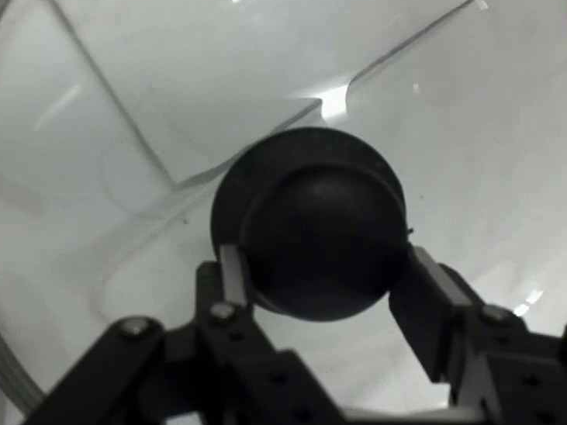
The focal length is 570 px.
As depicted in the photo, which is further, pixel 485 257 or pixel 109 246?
pixel 485 257

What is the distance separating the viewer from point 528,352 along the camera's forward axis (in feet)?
0.393

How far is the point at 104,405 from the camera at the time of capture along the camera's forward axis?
0.093 metres

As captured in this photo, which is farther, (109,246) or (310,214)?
(109,246)

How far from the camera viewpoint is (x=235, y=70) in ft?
0.743

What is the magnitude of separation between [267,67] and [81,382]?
0.162 metres

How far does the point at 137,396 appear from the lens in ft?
0.345

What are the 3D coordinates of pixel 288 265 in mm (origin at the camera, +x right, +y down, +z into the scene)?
(1, 14, 152)

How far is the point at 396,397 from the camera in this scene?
12.42 inches

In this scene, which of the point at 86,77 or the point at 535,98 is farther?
the point at 535,98

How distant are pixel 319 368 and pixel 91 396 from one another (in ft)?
0.679

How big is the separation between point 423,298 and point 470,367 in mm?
37

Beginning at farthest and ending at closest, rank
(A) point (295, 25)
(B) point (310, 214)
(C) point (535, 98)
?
(C) point (535, 98) → (A) point (295, 25) → (B) point (310, 214)

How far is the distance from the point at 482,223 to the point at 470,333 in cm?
18.2

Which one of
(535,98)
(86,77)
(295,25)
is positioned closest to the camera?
(86,77)

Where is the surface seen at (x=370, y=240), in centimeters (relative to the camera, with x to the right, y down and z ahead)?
(2.2, 0.7, 15.2)

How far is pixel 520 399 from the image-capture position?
3.88 inches

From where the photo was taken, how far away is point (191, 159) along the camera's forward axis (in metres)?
0.231

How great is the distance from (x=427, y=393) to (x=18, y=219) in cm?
23.4

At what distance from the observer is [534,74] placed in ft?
0.912

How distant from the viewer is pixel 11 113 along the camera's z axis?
20.1 cm

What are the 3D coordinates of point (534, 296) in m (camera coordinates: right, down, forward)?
(0.134, 0.046, 0.326)

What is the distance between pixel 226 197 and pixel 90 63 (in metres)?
0.086
